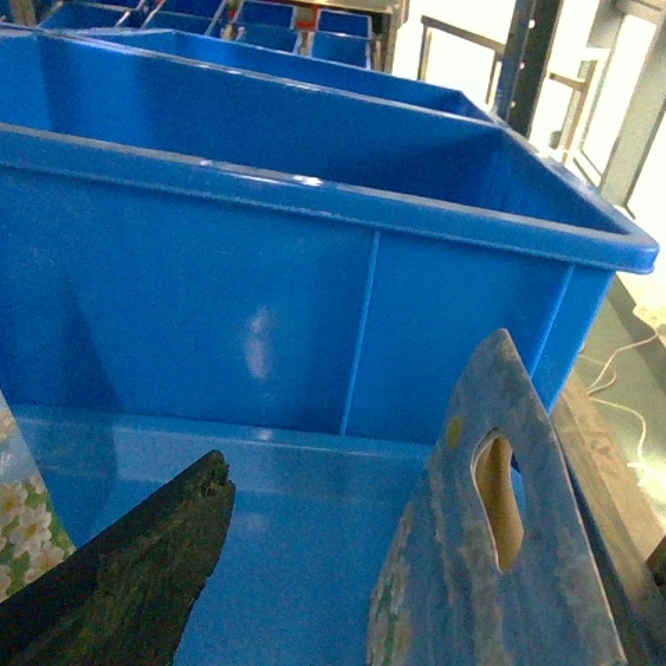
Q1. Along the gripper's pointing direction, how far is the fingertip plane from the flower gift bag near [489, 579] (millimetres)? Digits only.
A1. 22

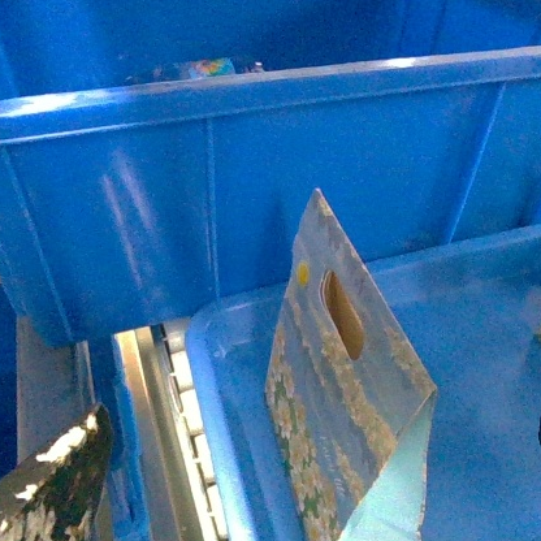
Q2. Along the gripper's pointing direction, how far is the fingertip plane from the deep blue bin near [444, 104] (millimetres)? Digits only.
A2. 259

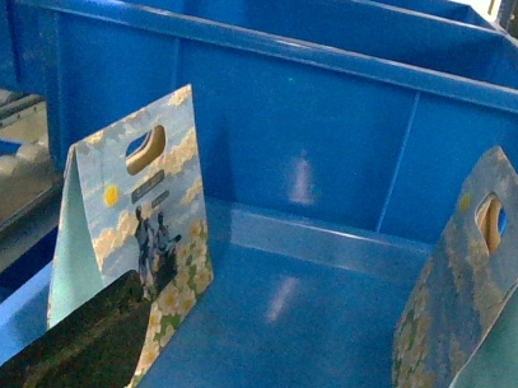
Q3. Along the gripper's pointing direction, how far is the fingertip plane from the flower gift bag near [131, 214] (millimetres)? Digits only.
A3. 155

